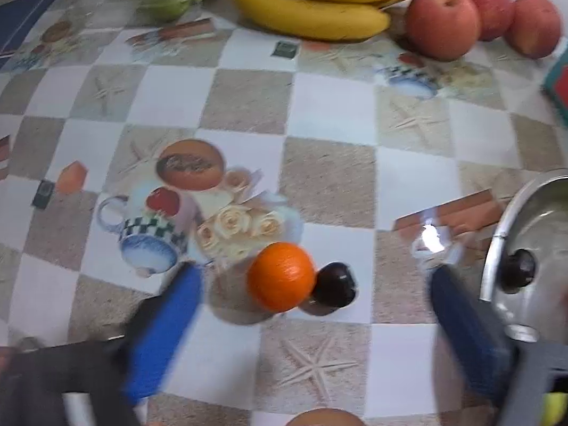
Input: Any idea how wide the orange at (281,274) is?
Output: around 3.7 centimeters
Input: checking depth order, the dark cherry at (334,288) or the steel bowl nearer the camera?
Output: the dark cherry
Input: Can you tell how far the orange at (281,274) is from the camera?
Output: around 16.2 centimeters
